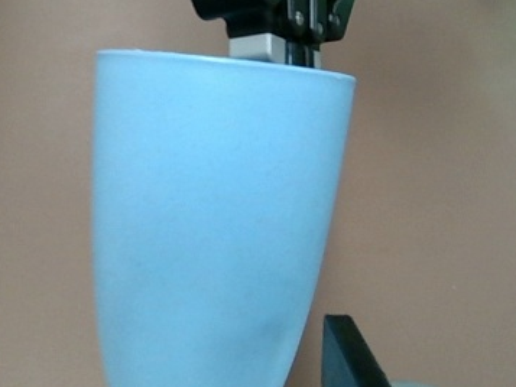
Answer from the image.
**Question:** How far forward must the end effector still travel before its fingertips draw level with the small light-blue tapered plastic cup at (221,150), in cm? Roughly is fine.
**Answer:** Approx. 3 centimetres.

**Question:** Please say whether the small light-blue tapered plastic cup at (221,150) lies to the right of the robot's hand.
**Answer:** Yes.

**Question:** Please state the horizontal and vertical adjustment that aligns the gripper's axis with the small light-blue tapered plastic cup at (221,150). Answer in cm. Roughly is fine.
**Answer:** 2 centimetres right / 5 centimetres up.

